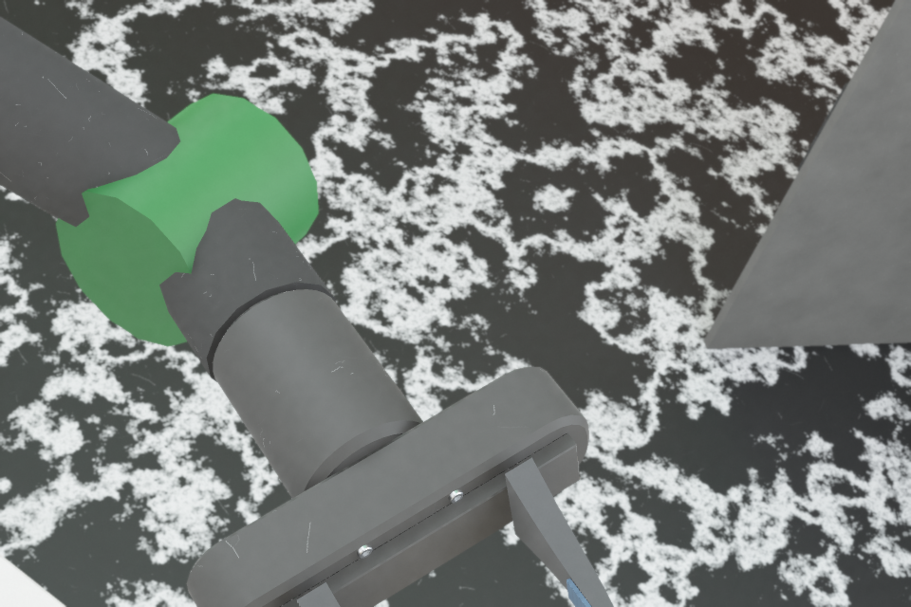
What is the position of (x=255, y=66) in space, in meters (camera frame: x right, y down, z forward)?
(-0.281, -0.333, 2.131)

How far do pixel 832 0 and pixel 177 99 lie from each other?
3.826ft

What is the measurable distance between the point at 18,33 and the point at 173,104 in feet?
5.00

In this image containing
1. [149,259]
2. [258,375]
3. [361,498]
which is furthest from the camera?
[149,259]

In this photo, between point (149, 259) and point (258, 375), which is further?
point (149, 259)

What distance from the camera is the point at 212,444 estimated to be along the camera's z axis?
67.24 inches

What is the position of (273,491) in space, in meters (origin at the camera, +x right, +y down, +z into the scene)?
(-0.202, 0.209, 1.686)

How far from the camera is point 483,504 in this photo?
48.7cm

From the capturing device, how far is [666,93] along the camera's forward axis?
2.31 metres

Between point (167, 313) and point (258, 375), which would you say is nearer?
point (258, 375)

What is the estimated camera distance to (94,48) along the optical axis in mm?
2079

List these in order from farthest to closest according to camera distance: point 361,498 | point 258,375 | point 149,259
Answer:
1. point 149,259
2. point 258,375
3. point 361,498

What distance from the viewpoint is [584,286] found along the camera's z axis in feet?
6.57

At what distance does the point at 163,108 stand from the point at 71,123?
152.7 cm

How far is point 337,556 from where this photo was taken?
18.62 inches

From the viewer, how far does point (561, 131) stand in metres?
2.19

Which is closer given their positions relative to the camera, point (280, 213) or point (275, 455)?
point (275, 455)

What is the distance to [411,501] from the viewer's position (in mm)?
480

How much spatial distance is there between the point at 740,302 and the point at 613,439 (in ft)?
0.80

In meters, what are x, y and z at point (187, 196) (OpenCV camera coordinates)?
(-0.097, -0.039, 0.549)

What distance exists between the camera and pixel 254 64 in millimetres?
2135

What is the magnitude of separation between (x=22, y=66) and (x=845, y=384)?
161.6 cm

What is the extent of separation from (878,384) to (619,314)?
1.180 feet
